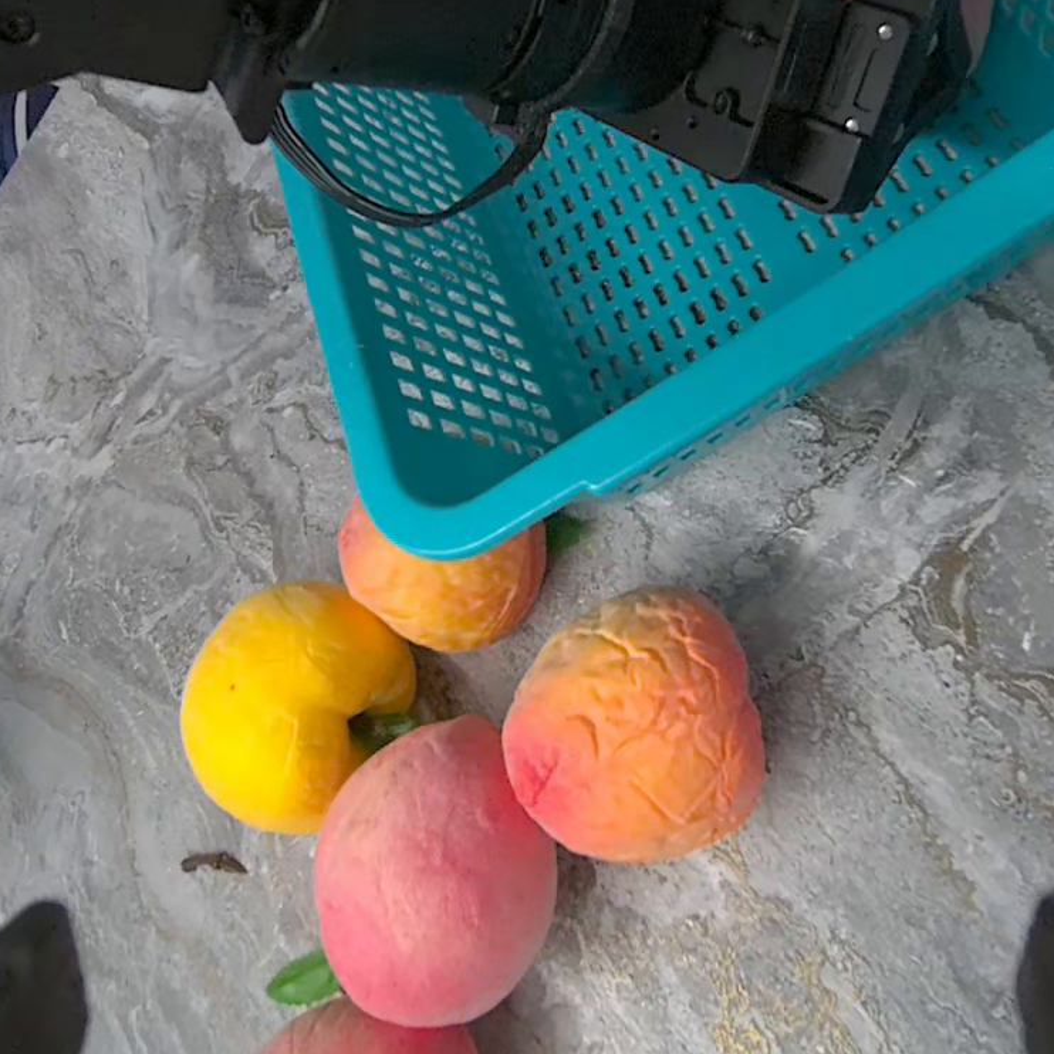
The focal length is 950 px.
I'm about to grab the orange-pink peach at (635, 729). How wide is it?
about 2.7 inches
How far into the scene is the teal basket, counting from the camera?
about 14.8 inches
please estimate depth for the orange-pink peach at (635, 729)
about 9.8 inches
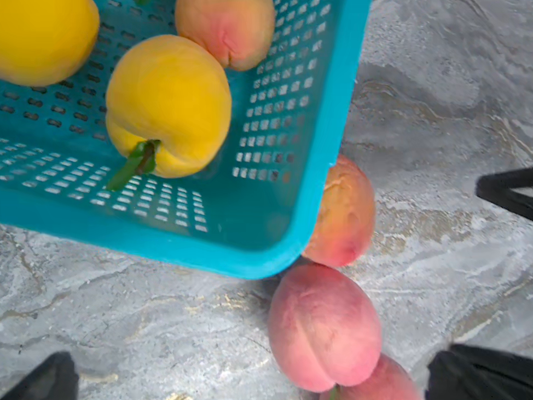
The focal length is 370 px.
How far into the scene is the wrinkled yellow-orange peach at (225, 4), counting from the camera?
about 8.6 inches
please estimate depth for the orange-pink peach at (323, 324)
about 8.8 inches
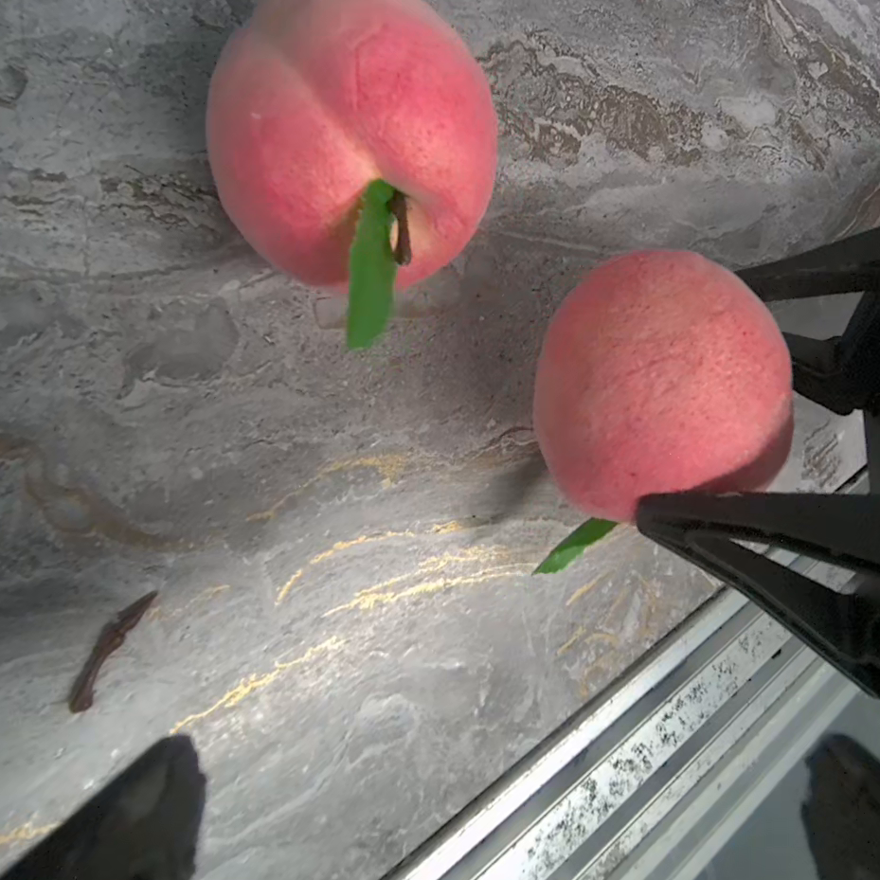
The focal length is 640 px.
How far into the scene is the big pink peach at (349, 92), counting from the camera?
about 5.6 inches
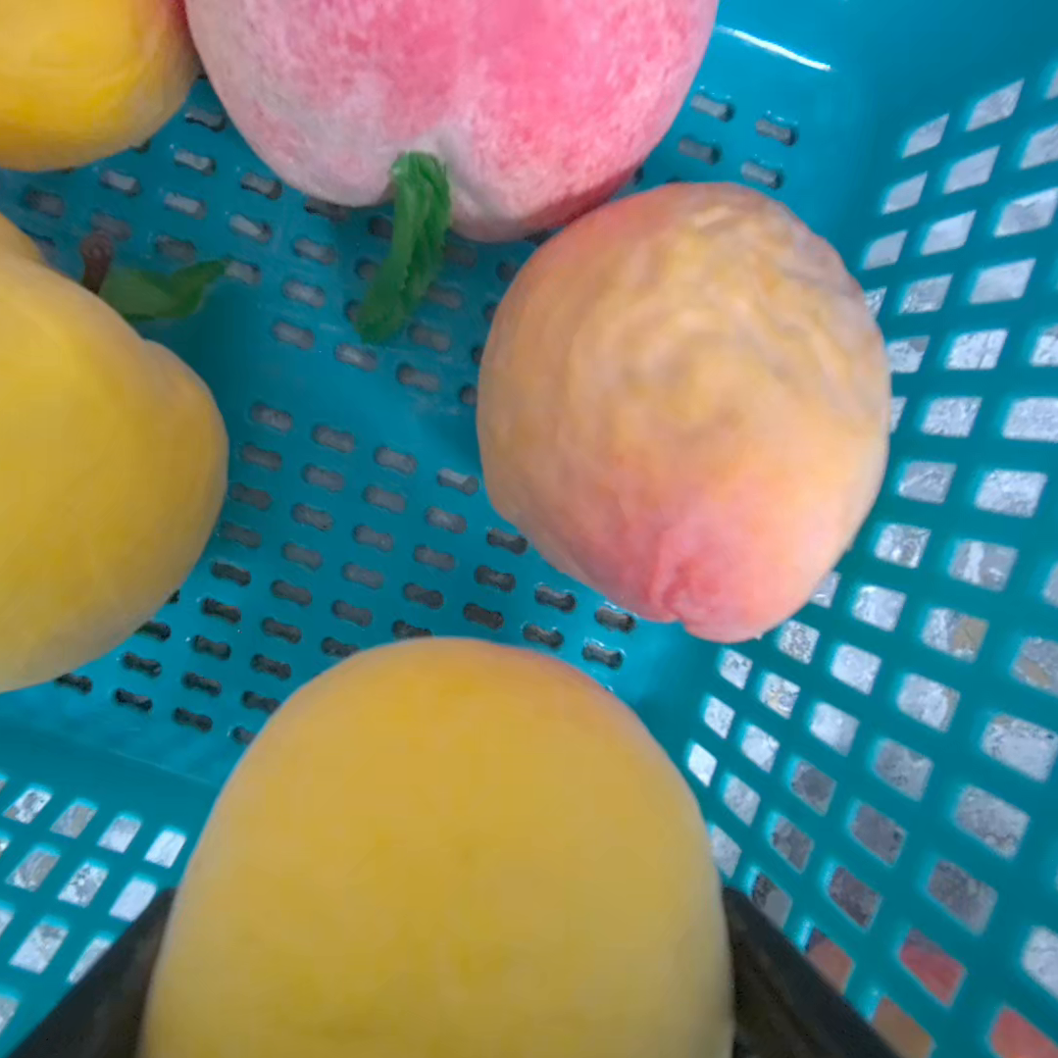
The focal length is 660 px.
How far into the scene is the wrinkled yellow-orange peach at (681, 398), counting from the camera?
about 3.5 inches
